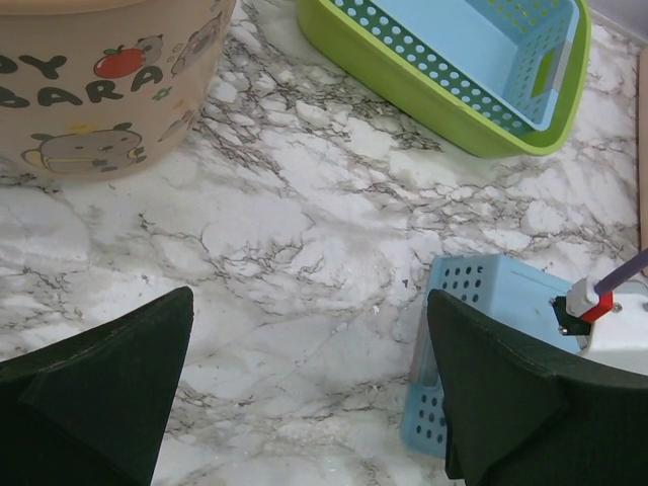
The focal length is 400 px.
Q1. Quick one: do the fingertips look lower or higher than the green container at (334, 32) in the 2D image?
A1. Lower.

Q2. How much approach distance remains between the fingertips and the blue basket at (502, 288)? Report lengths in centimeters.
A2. Around 12.0 centimeters.

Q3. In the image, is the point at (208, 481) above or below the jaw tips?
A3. Below.

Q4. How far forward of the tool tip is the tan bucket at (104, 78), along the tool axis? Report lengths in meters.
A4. Around 0.094 meters.

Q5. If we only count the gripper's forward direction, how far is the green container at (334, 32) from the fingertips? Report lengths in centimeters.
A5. Around 32.1 centimeters.

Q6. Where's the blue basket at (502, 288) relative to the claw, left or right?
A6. Right.

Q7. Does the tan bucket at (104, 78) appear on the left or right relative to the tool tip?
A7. Left.

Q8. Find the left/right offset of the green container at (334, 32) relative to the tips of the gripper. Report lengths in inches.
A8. Right 0.6 inches.

